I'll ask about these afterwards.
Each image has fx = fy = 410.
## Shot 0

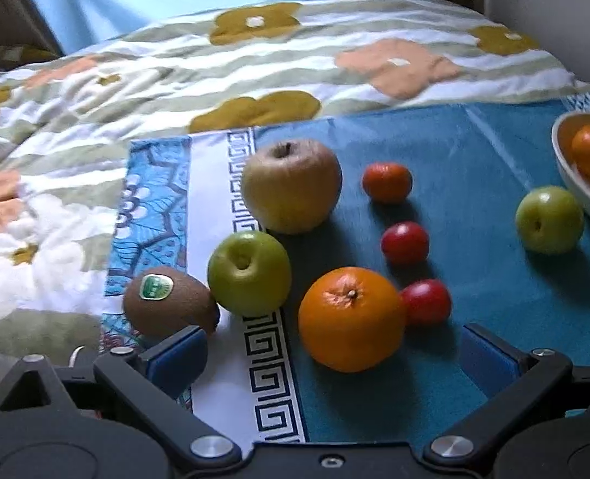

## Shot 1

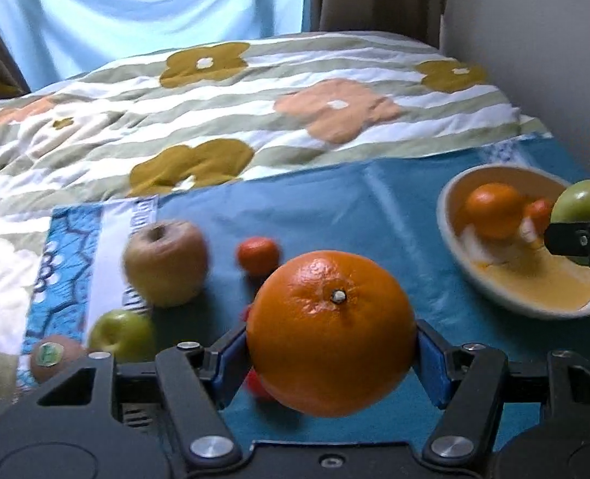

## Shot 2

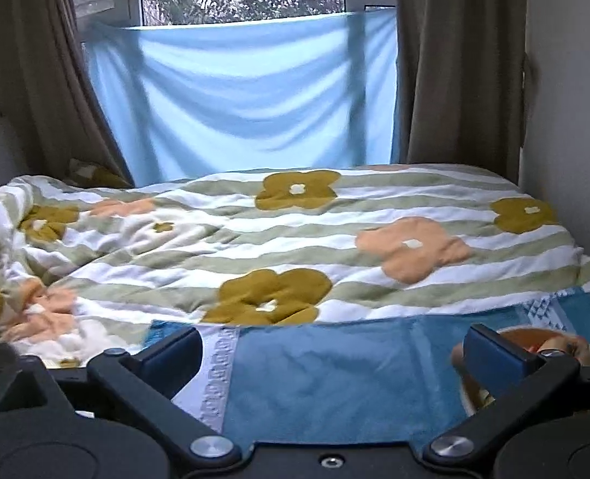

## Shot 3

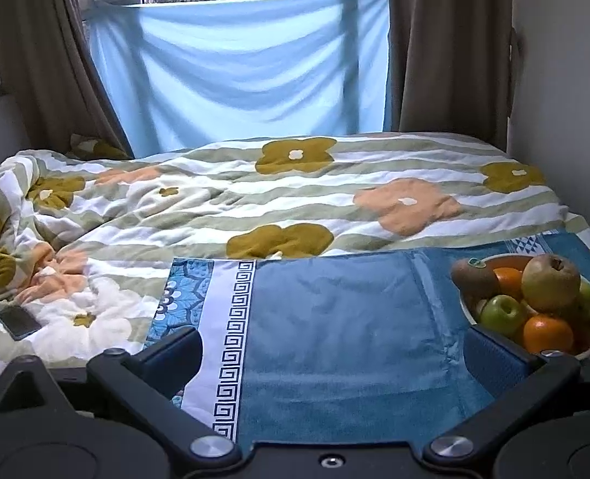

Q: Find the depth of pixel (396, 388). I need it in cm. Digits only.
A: 39.2
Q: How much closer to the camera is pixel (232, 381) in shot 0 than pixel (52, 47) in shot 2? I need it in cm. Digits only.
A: 108.1
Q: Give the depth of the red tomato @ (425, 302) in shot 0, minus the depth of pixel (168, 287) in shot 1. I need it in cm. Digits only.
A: -6.3
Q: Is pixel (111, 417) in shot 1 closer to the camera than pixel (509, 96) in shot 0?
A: yes
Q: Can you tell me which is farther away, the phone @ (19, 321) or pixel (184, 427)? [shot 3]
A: phone @ (19, 321)
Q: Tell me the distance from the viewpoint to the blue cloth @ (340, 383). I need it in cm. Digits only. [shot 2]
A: 44.4
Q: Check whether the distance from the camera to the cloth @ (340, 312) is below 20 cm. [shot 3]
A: no
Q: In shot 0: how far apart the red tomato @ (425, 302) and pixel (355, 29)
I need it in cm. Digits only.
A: 97.2
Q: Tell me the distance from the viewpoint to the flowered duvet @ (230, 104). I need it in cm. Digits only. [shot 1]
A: 93.8
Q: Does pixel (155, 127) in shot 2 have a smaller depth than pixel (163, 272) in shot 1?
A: no
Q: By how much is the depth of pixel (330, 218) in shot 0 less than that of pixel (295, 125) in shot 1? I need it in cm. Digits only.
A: 54.8
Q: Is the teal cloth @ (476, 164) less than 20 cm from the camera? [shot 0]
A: no
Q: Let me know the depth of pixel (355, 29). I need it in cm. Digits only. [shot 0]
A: 99.0
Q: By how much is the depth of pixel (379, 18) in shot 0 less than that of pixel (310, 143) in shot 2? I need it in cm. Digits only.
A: 68.0
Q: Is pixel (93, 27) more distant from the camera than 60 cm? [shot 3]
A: yes
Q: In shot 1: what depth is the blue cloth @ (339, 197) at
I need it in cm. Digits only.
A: 41.7
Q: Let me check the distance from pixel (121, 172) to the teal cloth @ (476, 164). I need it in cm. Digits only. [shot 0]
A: 60.7
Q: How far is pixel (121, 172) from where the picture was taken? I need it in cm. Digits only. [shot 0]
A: 70.1
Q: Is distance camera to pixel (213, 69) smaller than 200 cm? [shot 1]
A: yes
